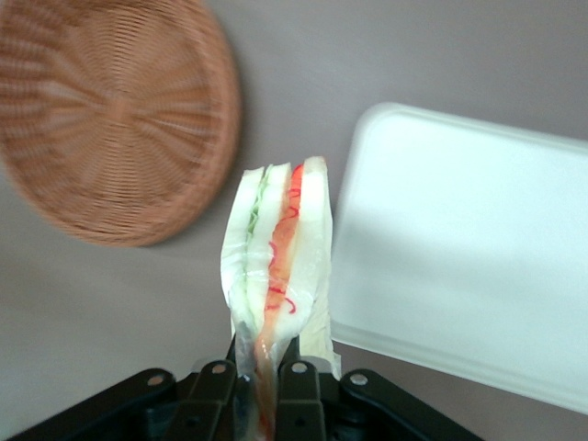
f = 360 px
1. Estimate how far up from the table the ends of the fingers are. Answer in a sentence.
To bring its tips level with the table, the hand must descend 0.244 m.
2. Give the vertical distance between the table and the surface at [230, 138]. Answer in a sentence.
Relative to the table, the height of the surface at [230, 138] is 0.052 m.
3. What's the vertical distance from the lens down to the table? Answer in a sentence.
The lens's height over the table is 0.390 m.
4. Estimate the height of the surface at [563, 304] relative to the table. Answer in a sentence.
The surface at [563, 304] is 0.000 m above the table.
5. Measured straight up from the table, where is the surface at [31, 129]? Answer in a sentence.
Measured up from the table, the surface at [31, 129] is at 0.021 m.
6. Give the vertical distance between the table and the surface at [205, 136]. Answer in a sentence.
Relative to the table, the height of the surface at [205, 136] is 0.016 m.
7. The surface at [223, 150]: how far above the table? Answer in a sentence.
Relative to the table, the height of the surface at [223, 150] is 0.054 m.
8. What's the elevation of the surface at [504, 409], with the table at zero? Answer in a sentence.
Relative to the table, the height of the surface at [504, 409] is 0.000 m.
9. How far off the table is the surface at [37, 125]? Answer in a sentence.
Measured up from the table, the surface at [37, 125] is at 0.015 m.
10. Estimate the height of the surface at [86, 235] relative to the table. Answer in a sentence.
Relative to the table, the height of the surface at [86, 235] is 0.049 m.
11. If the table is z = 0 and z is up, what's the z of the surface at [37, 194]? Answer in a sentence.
Relative to the table, the height of the surface at [37, 194] is 0.041 m.
